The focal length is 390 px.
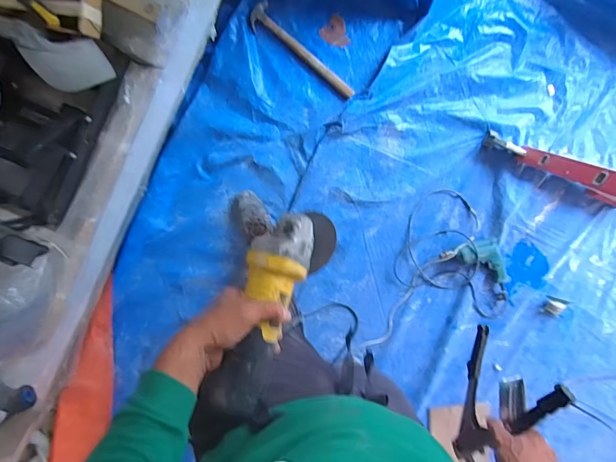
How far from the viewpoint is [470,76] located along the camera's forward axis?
1.409m

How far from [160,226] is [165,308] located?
30.7 cm

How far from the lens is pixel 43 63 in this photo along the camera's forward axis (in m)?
0.768

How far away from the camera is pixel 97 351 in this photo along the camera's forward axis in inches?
52.53

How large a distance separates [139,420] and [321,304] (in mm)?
1056

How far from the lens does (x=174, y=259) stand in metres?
1.389

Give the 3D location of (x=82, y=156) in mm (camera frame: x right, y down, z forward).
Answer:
(-533, -175, 910)

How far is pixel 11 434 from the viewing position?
3.313ft

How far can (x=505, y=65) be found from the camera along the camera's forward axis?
141.1 centimetres

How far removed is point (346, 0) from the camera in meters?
1.365

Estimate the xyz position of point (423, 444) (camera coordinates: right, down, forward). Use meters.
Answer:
(0.118, 0.219, 0.392)

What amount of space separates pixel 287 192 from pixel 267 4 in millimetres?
650

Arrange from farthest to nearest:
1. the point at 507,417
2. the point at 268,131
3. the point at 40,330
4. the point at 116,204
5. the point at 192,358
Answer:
the point at 268,131 → the point at 116,204 → the point at 40,330 → the point at 507,417 → the point at 192,358

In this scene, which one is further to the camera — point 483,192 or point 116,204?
point 483,192

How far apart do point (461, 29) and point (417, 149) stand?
452 millimetres

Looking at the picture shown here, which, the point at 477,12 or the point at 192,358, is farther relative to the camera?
the point at 477,12

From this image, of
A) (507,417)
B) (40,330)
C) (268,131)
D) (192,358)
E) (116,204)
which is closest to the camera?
(192,358)

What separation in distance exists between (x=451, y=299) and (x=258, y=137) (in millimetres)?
934

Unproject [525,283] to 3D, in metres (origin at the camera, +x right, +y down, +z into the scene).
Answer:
(0.830, 0.202, 1.471)

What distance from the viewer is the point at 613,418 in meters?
1.573

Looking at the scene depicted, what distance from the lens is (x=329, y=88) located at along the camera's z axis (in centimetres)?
139.1

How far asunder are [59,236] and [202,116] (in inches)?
25.38
